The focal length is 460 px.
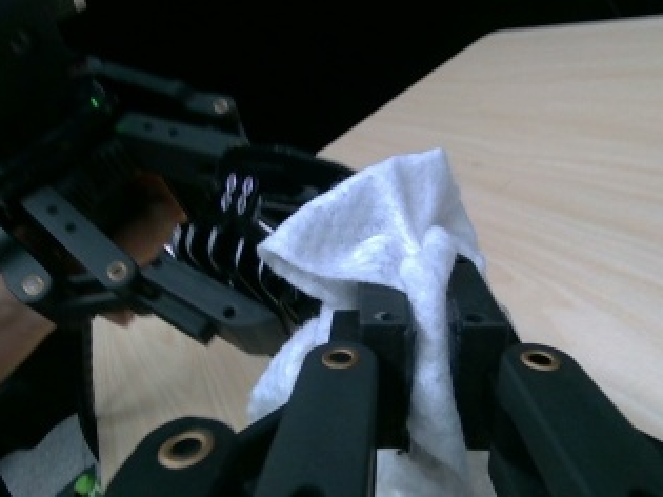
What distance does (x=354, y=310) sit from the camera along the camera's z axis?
3.56 inches

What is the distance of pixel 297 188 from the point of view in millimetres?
136

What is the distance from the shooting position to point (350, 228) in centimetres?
9.4

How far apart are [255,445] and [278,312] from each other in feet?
0.22

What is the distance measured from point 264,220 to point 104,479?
0.799 ft

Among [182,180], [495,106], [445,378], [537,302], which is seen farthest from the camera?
[495,106]

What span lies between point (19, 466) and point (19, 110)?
159.3 centimetres

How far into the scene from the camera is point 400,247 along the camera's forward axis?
0.304 feet

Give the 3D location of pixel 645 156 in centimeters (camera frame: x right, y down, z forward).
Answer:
(20.2, -5.9, 27.8)

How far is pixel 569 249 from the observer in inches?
9.86

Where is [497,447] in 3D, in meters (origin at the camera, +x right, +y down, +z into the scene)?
(0.026, 0.031, 0.069)

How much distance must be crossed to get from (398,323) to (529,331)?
176 mm

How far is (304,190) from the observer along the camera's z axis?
0.439ft

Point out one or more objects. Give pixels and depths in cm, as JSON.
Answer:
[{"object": "white wet wipe", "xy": [386, 234], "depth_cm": 9.4}]

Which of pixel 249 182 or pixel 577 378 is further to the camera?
pixel 249 182

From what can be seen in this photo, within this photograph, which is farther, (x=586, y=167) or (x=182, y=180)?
(x=586, y=167)

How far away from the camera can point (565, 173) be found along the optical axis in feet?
0.99

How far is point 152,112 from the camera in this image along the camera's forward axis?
17.1 centimetres
